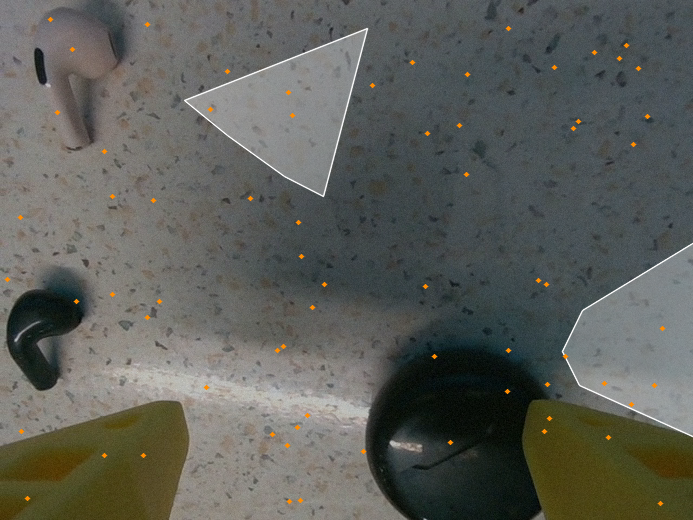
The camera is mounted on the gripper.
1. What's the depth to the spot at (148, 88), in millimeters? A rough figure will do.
110
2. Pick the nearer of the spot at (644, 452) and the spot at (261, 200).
spot at (644, 452)
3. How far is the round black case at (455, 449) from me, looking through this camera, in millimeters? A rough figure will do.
102
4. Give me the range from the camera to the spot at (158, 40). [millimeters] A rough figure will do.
107
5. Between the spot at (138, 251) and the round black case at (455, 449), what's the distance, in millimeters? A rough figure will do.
100
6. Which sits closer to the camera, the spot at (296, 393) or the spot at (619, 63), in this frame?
spot at (619, 63)
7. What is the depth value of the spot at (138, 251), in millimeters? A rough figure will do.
119
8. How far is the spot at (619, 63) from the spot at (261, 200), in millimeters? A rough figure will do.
92
